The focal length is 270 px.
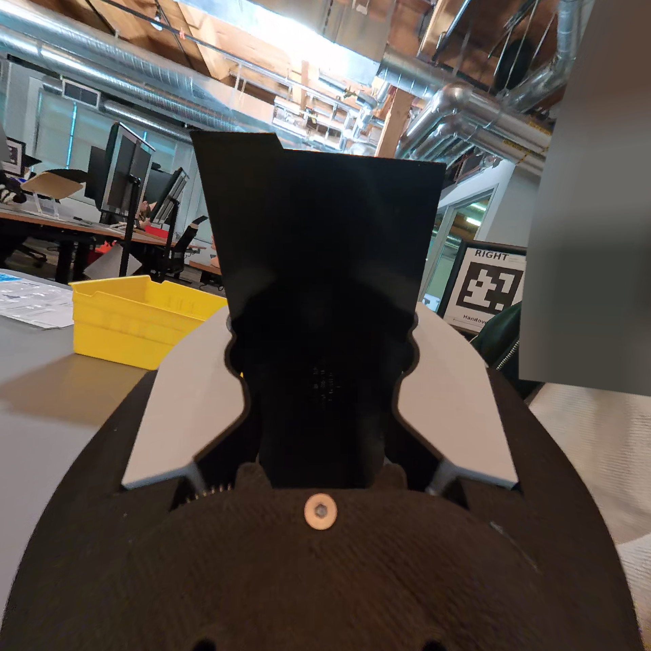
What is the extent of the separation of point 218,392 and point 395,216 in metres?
0.077

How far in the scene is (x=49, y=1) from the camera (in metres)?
3.811

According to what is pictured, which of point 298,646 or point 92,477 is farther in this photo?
point 92,477

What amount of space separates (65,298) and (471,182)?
13.576 feet

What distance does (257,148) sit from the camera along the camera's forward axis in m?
0.078

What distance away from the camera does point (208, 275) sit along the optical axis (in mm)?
1876

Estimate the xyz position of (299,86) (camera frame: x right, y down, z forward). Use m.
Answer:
(-0.314, -2.928, 3.348)

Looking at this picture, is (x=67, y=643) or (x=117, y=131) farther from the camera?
(x=117, y=131)

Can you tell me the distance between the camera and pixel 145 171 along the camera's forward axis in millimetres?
1194

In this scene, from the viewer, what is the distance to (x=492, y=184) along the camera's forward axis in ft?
9.852

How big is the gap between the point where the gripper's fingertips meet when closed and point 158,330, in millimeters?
345

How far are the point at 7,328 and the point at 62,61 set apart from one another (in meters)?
6.576

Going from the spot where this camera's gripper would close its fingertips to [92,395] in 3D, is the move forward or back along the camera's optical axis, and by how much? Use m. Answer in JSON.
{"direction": "forward", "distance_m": 0.180}

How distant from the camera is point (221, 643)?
37 millimetres

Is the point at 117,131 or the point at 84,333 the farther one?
the point at 117,131

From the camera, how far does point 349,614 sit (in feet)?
0.128

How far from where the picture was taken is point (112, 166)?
1003 millimetres

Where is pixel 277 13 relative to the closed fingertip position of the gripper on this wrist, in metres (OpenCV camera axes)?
(-0.353, -2.280, 1.857)

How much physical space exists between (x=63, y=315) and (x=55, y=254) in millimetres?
4535

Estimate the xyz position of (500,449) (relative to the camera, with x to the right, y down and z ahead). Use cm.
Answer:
(4.1, 2.9, 6.4)

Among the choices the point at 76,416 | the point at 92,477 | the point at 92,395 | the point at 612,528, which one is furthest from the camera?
the point at 92,395

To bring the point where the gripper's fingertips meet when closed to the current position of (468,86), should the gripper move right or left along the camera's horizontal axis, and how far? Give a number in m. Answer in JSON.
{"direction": "right", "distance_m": 1.085}

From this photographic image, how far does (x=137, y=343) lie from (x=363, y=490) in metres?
0.443

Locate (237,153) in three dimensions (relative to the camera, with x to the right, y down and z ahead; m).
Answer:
(-0.025, -0.049, 0.078)

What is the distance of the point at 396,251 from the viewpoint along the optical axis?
0.309ft

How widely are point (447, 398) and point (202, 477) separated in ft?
0.216

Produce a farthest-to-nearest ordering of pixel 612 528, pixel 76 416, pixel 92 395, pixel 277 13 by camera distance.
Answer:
pixel 277 13 → pixel 92 395 → pixel 76 416 → pixel 612 528
